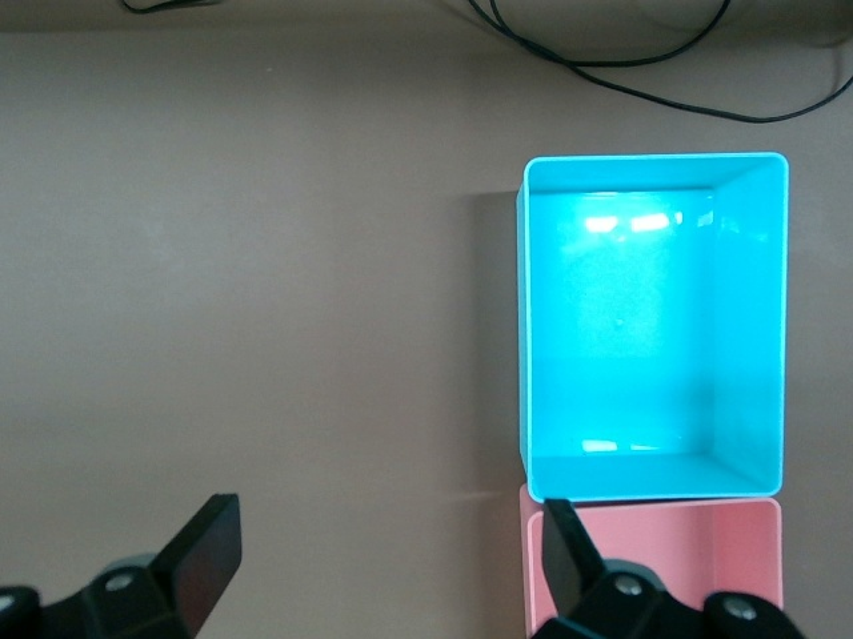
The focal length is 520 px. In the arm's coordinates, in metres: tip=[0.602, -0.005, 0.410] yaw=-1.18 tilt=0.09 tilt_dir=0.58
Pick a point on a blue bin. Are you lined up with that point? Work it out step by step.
Blue bin: at (655, 159)
Going straight down, the gripper lands at: (423, 364)
Offset right in the picture ≈ 0.217 m
Offset up in the picture ≈ 0.195 m
Picture right, in the arm's axes = (cos(yaw), sin(yaw)) = (cos(-1.18), sin(-1.18)) = (0.381, -0.925)
Picture up, in the arm's axes = (-sin(yaw), cos(yaw)) = (0.925, 0.381)
Move = offset right × picture right + offset up × picture up = 0.217 × (0.381, -0.925) + 0.195 × (0.925, 0.381) = (0.263, -0.126) m
Target = tip + move = (0.602, -0.005) + (0.263, -0.126) = (0.865, -0.131) m
Distance to move = √(0.263² + (-0.126)²) = 0.292 m
Lined up (within 0.02 m)? 0.292 ≥ 0.02, so no
